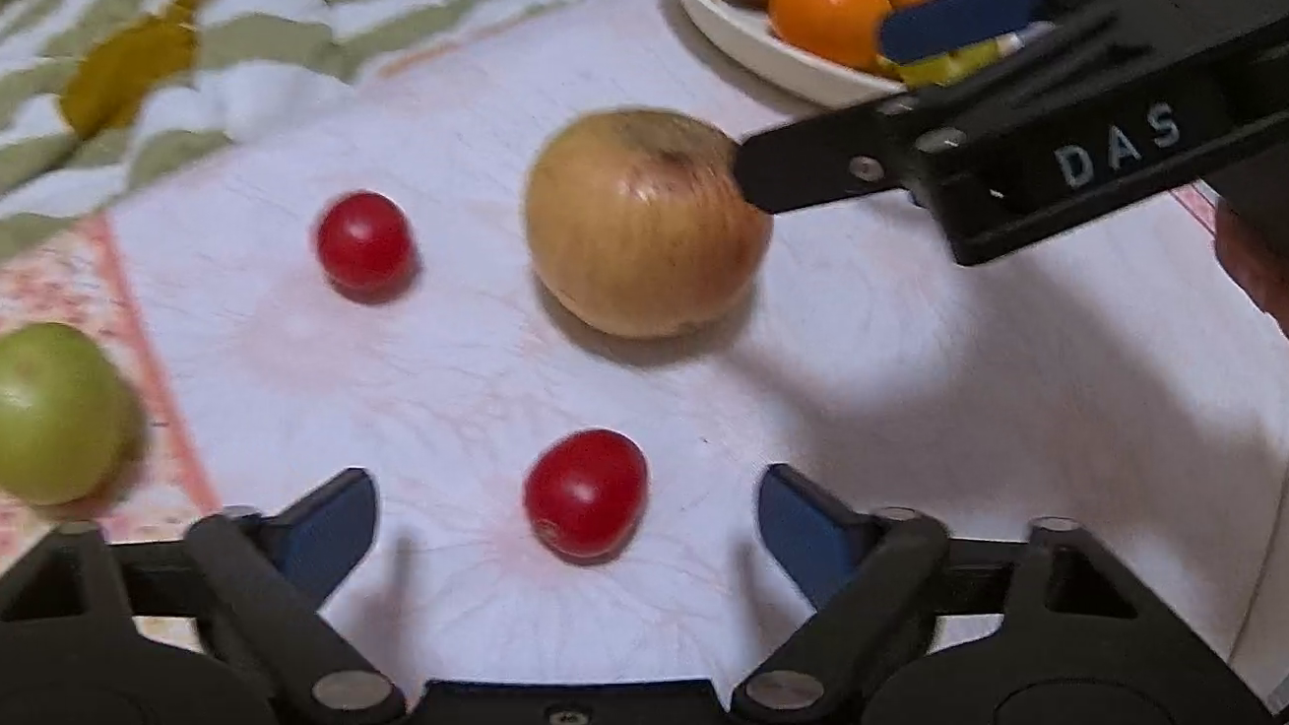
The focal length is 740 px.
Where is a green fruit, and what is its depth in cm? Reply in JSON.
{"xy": [46, 410], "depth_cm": 15.5}
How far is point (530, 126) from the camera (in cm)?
28.3
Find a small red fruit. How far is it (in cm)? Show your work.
Position in the image: (588, 481)
Endpoints: (555, 552), (615, 433)
Span in the image = sqrt((615 - 555)**2 + (552 - 433)**2) = 133 px
Actual span ~ 3.3 cm
Depth = focal length * actual span / span in the image = 740 * 3.3 / 133 = 18.4 cm
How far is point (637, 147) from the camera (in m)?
0.19
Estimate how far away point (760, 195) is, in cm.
16.0
